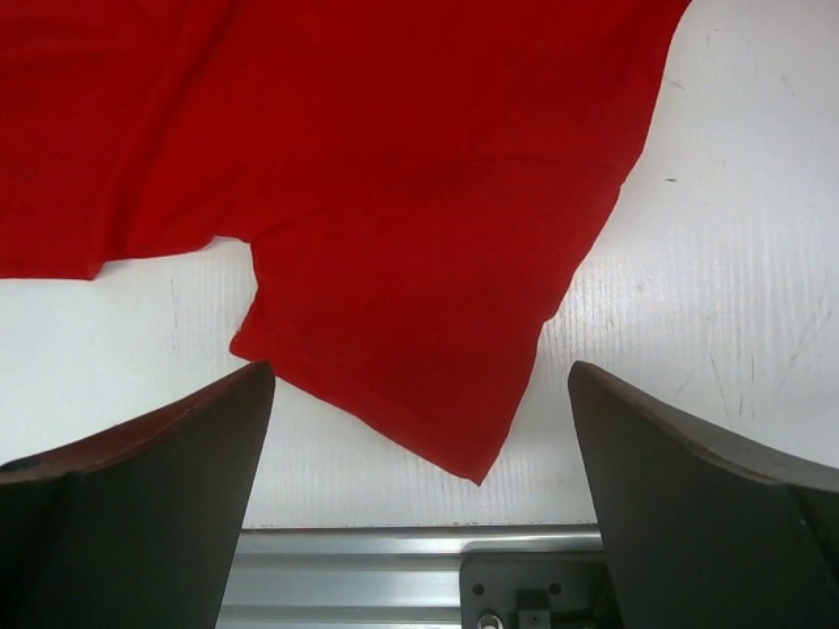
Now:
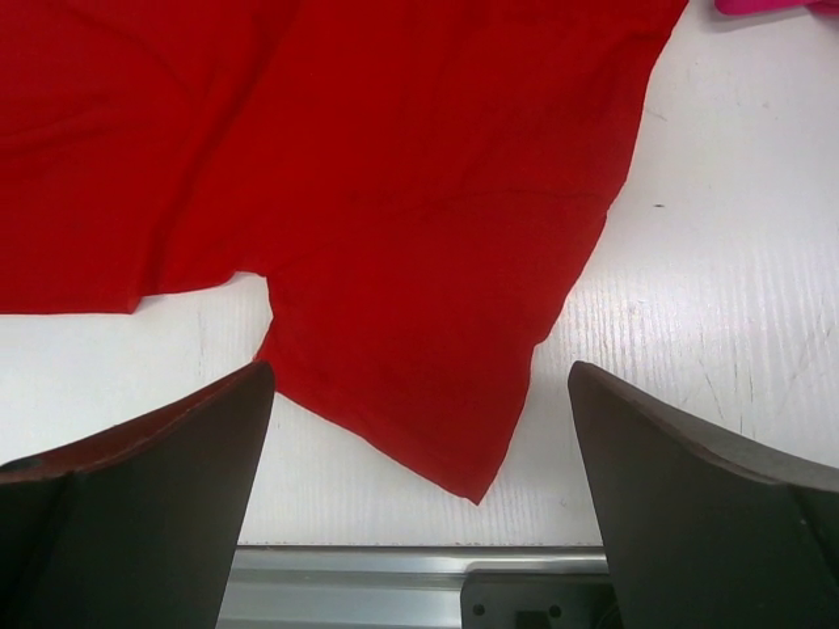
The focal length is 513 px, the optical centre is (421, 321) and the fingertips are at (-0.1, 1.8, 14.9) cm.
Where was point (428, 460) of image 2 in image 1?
[427, 440]
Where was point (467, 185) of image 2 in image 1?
[474, 150]
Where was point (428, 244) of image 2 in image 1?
[430, 213]
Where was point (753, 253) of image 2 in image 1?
[761, 232]
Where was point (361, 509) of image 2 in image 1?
[353, 488]
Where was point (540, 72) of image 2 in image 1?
[556, 30]
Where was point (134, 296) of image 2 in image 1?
[96, 261]
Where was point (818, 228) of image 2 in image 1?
[827, 209]
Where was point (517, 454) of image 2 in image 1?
[518, 432]
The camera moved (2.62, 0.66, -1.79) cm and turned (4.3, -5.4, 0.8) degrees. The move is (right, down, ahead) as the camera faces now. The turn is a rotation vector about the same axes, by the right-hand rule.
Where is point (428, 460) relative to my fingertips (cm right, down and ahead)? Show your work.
In image 1: (427, 440)
Lens distortion: small
Without the rotation = (427, 440) rotated by (-4.3, 5.4, -0.8) degrees = (478, 482)
Shift in x = 478 − 428 = 50 px
Pixels from centre = 478 − 421 = 57 px
Depth = (focal length × move right − pixels from centre × move ahead) ÷ shift = (513 × 2.62 − 57 × (-1.79)) ÷ 50 = (1344.06 − (-102.03)) ÷ 50 = 1446.09 ÷ 50 = 28.9 cm
Right of the camera = (x − centre x) × depth ÷ focal length = (428 − 421) × 28.9 ÷ 513 = 0.4 cm
Down from the camera = (y − centre y) × depth ÷ focal length = (460 − 321) × 28.9 ÷ 513 = 7.8 cm
From the fingertips = (right, down, depth) − fingertips = (0.4, 7.8, 28.9) − (-0.1, 1.8, 14.9) = (0.5, 6.0, 14.0) cm
Is that point where the fingertips would close? no
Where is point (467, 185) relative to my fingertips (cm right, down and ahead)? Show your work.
In image 1: (474, 150)
Lens distortion: small
Without the rotation = (474, 150) rotated by (-4.3, 5.4, -0.8) degrees = (520, 189)
Shift in x = 520 − 467 = 53 px
Pixels from centre = 520 − 421 = 99 px
Depth = (focal length × move right − pixels from centre × move ahead) ÷ shift = (513 × 2.62 − 99 × (-1.79)) ÷ 53 = (1344.06 − (-177.21)) ÷ 53 = 1521.27 ÷ 53 = 28.7 cm
Right of the camera = (x − centre x) × depth ÷ focal length = (467 − 421) × 28.7 ÷ 513 = 2.6 cm
Down from the camera = (y − centre y) × depth ÷ focal length = (185 − 321) × 28.7 ÷ 513 = -7.6 cm
From the fingertips = (right, down, depth) − fingertips = (2.6, -7.6, 28.7) − (-0.1, 1.8, 14.9) = (2.7, -9.4, 13.8) cm
Is that point where the fingertips would close? no
